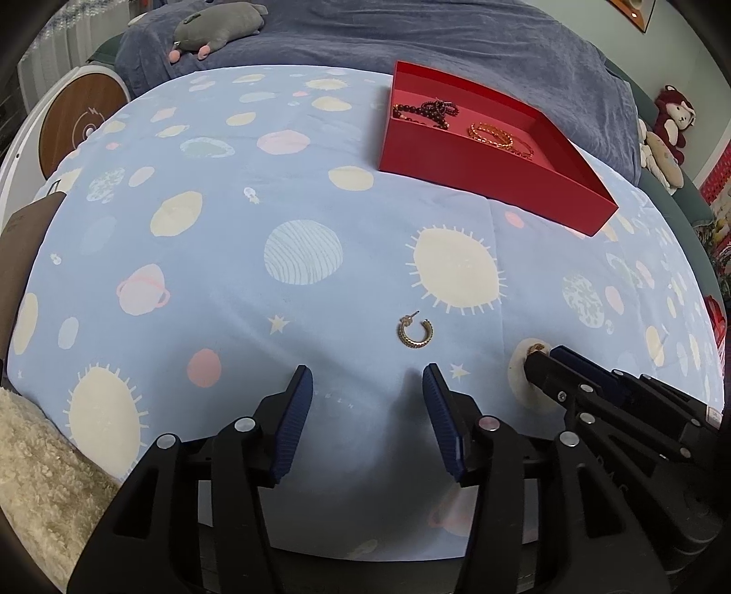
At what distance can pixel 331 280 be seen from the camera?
15.2cm

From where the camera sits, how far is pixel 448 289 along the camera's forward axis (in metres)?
0.160

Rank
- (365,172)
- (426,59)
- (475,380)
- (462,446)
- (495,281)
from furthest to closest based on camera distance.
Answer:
1. (426,59)
2. (365,172)
3. (495,281)
4. (475,380)
5. (462,446)

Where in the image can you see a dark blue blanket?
(457, 41)

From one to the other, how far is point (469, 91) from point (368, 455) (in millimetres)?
447

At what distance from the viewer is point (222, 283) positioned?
0.459ft

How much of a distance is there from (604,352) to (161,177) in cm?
38.8

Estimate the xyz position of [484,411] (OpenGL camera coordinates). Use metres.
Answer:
(0.060, -0.058, -0.126)

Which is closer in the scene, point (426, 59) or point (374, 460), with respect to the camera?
point (374, 460)

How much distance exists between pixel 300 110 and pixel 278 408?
300 millimetres

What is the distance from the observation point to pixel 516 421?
0.407 feet

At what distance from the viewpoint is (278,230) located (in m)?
0.163

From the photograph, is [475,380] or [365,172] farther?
[365,172]

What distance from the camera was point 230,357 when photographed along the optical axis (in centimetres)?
12.2

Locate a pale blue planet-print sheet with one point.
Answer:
(297,205)

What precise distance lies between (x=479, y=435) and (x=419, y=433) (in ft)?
0.165

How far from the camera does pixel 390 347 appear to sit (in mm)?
137

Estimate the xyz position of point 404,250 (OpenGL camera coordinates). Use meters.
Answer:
(0.024, 0.029, -0.170)

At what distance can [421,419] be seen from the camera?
0.397 feet
